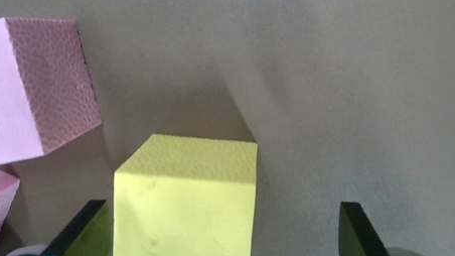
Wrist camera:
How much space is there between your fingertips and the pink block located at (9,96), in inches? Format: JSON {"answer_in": 4}
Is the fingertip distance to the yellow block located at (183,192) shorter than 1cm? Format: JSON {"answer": false}
